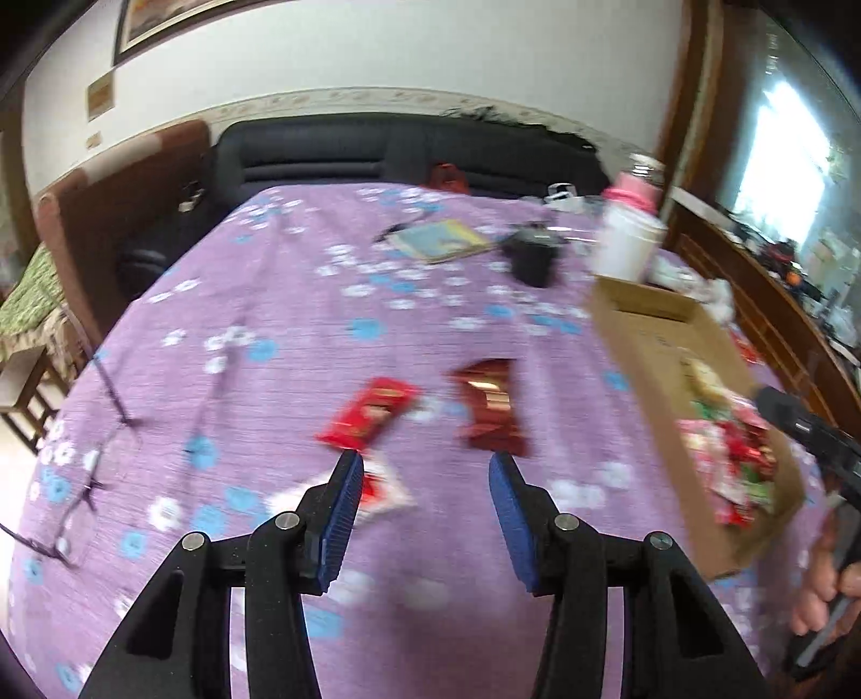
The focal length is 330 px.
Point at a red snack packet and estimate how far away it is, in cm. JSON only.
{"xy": [383, 399], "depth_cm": 20.7}
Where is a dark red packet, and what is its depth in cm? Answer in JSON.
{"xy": [482, 382], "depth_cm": 21.2}
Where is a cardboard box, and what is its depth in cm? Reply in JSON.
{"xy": [644, 326], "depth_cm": 31.8}
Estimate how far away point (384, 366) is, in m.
0.243
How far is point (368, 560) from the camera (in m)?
0.151
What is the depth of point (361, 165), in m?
1.128
